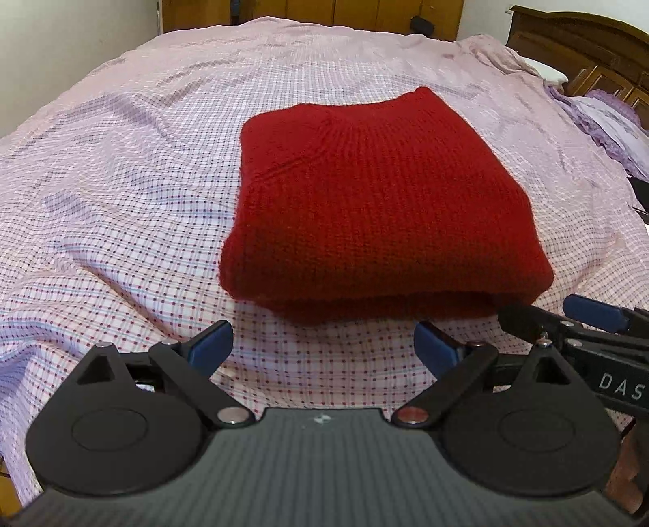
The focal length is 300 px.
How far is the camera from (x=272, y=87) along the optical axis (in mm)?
463

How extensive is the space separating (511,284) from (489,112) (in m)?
0.490

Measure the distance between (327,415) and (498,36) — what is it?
267.3cm

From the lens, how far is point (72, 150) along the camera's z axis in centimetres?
32.0

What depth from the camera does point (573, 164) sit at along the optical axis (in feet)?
1.415

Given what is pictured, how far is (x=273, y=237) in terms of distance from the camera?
0.443ft

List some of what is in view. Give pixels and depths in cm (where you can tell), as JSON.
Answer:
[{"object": "pink checked bedsheet", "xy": [121, 182], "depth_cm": 26.7}, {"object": "dark wooden headboard", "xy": [587, 44]}, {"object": "red knitted sweater", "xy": [365, 202], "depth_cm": 15.0}]

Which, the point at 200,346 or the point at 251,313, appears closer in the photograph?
the point at 200,346

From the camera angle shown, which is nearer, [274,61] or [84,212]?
[84,212]

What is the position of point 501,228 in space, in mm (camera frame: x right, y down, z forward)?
(100, -14, 149)

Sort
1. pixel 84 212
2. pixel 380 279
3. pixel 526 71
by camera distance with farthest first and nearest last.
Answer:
pixel 526 71 → pixel 84 212 → pixel 380 279

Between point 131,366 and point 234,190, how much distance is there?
21.4cm

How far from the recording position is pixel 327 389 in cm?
16.1

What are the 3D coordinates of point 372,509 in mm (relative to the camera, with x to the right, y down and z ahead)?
(8, 40, 34)

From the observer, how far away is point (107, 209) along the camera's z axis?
0.738 ft

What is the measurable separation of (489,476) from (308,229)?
0.393ft

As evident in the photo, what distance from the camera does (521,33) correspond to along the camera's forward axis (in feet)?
3.960

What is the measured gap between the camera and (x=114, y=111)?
37.9 cm
